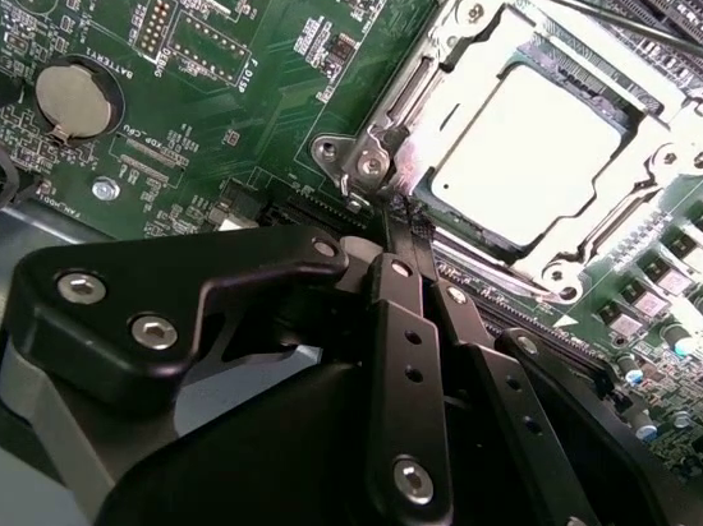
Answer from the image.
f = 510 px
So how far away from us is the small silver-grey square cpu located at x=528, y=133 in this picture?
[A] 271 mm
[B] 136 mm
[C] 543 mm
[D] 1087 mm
B
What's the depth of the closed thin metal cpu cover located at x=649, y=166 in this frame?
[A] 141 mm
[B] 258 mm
A
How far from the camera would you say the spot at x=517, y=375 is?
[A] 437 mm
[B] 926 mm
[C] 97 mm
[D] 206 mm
C
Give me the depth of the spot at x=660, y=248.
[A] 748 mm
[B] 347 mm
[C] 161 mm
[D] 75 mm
C
